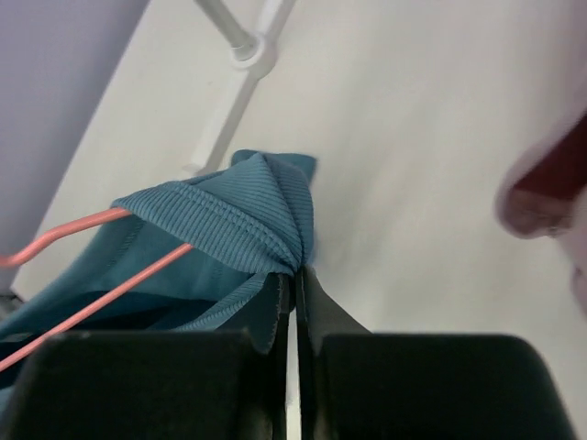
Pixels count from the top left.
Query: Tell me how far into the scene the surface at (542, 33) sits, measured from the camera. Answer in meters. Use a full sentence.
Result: The camera is separated from the surface at (542, 33) by 0.332 meters.
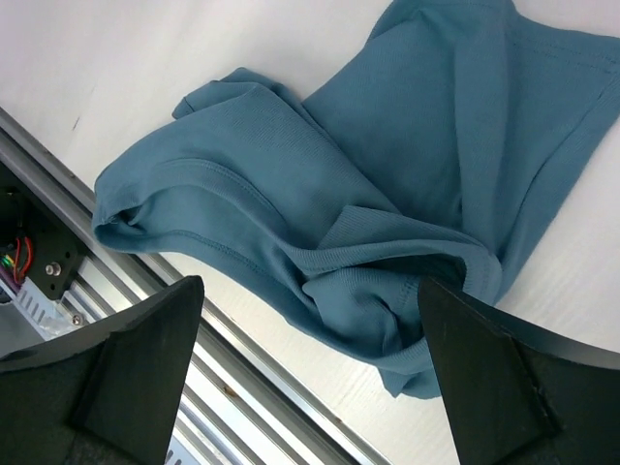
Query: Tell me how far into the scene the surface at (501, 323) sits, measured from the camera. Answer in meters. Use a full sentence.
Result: The camera is separated from the surface at (501, 323) by 0.095 meters.
